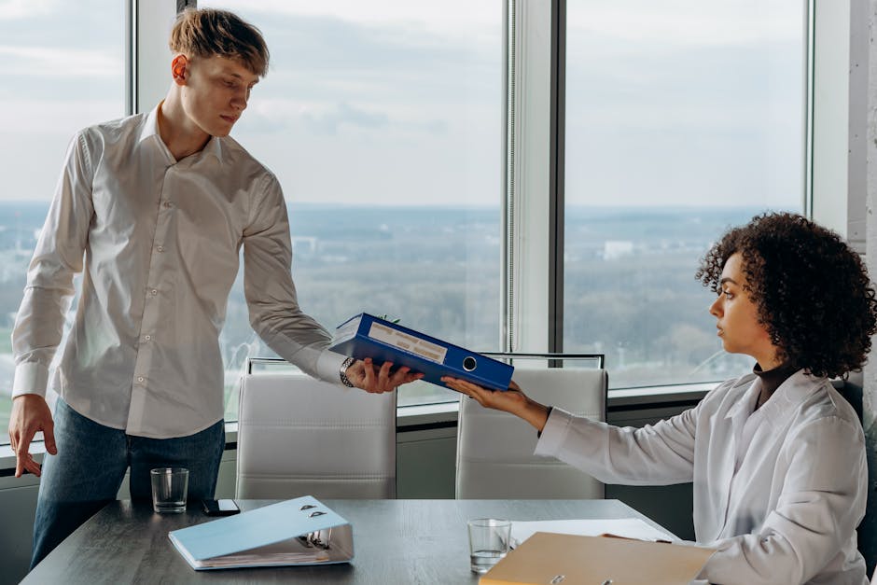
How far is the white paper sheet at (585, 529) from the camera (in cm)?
182.0
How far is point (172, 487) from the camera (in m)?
1.86
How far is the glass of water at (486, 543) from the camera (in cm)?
153.8
